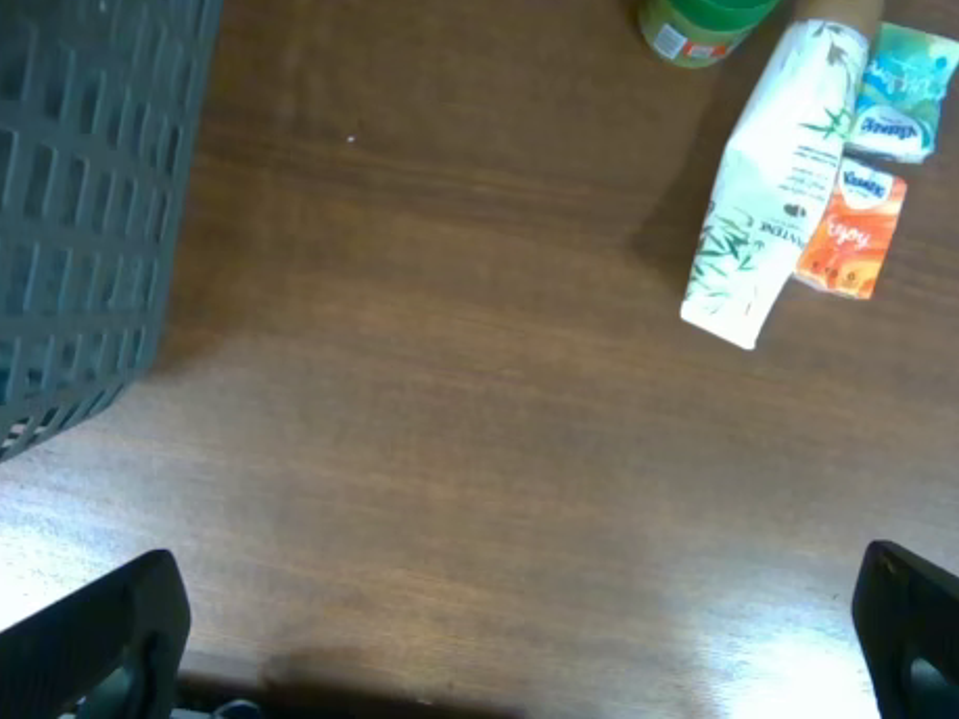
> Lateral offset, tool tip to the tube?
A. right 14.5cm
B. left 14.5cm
A.
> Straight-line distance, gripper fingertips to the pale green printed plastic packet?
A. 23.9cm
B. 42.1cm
B.
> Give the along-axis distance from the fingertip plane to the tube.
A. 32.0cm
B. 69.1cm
A.
